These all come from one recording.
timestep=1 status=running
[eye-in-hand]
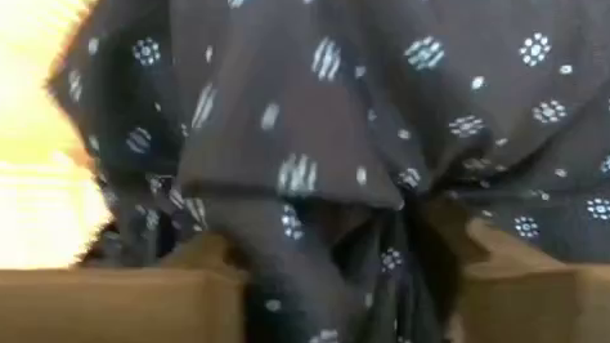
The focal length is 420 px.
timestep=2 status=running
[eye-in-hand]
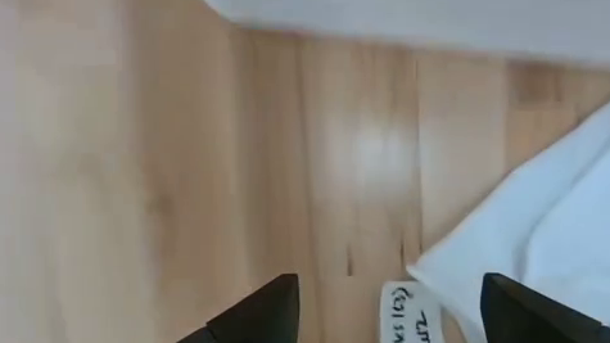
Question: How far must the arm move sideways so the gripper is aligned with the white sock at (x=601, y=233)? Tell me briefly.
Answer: Probably 4.7 inches to the right.

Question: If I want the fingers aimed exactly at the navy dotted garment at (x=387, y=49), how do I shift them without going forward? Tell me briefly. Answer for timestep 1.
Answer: I'd say 0.4 inches to the right and 1.5 inches up.

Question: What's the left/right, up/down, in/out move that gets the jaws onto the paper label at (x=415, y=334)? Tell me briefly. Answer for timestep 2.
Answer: You'd move 0.8 inches to the right, 2.5 inches down and 2.8 inches forward.

